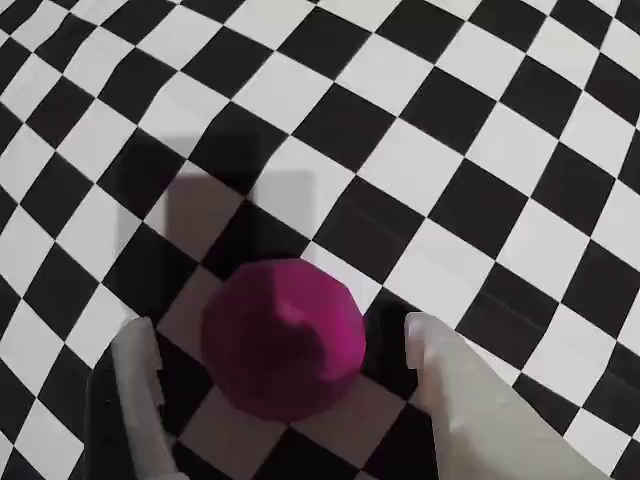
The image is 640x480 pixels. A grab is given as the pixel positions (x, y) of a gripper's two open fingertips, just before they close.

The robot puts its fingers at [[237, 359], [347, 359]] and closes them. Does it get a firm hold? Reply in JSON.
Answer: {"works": false, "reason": "too_narrow"}

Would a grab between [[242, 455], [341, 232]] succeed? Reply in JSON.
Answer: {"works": true}

